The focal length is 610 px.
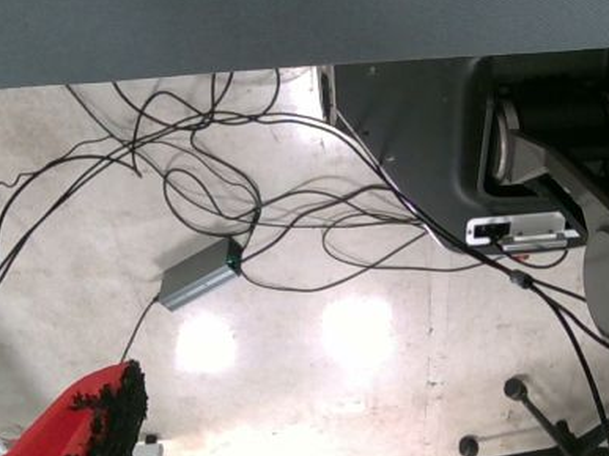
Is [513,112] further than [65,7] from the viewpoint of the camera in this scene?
Yes

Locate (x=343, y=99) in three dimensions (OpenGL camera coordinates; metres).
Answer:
(0.057, 0.182, -0.876)

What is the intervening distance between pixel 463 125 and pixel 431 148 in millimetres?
58

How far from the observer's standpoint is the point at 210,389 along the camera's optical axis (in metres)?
1.821

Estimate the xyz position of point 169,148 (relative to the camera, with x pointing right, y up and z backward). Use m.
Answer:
(-0.275, 0.162, -1.269)

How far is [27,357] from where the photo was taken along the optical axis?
5.584 feet

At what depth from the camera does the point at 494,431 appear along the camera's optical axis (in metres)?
2.027

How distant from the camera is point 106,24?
0.194 m

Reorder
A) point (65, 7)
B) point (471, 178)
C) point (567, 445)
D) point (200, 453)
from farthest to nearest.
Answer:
1. point (200, 453)
2. point (567, 445)
3. point (471, 178)
4. point (65, 7)

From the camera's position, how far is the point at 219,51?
0.200 m

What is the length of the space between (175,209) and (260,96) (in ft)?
1.141

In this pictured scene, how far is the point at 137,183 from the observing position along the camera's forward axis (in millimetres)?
1322

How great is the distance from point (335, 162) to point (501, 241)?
42.8cm

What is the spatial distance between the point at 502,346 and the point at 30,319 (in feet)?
4.222

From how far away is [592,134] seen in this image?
79.6 cm

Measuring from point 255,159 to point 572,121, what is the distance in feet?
2.182

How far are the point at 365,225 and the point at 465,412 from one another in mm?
885

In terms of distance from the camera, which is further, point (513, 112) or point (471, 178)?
point (471, 178)

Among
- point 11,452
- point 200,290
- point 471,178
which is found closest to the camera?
point 11,452

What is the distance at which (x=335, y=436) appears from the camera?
2011mm

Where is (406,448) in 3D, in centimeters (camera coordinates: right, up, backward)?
(35.5, -76.7, -208.1)

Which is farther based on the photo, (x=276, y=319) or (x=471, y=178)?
(x=276, y=319)

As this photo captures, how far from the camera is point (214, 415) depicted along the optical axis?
1913mm
